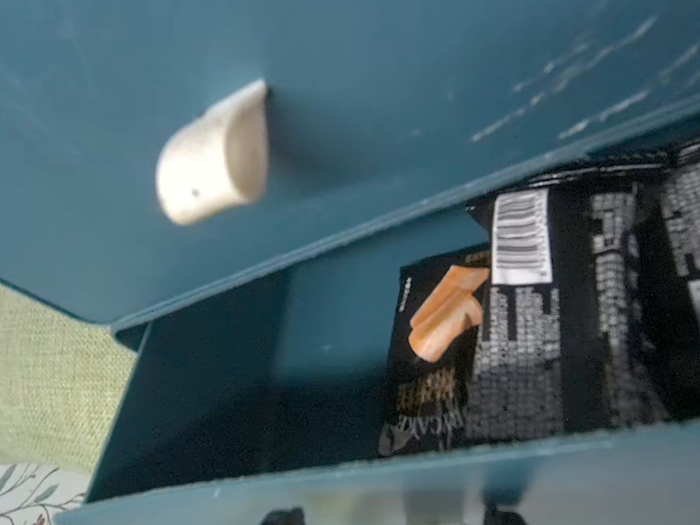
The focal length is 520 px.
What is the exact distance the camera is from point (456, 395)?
12.9 cm

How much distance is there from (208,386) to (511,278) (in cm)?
11.1

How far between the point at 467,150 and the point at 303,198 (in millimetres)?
33

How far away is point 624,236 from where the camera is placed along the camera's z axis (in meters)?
0.117

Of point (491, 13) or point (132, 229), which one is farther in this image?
point (132, 229)

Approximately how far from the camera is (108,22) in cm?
7.6

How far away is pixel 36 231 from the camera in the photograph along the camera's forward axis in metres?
0.119

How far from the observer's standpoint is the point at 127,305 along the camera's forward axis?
0.143 m

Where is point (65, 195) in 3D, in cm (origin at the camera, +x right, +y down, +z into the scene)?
(-5.6, -1.3, 10.8)

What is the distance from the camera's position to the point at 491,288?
0.396 feet

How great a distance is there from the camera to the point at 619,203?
0.120 meters

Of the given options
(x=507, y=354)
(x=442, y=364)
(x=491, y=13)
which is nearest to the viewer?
(x=491, y=13)

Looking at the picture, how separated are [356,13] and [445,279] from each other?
9.2 cm

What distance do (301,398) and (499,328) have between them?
9.2 centimetres

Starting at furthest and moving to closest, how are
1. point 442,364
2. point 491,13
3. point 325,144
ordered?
point 442,364
point 325,144
point 491,13

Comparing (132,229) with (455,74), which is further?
(132,229)

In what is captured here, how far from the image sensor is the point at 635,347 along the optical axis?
0.105 meters

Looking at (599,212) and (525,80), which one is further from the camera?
(599,212)

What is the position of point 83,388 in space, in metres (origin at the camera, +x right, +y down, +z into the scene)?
(-0.124, 0.054, 0.256)

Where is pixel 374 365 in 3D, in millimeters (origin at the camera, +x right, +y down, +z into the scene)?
(9, 32, 174)

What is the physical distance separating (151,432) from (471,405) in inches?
3.92

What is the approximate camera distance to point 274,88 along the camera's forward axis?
0.081m

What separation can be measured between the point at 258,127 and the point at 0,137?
0.050m
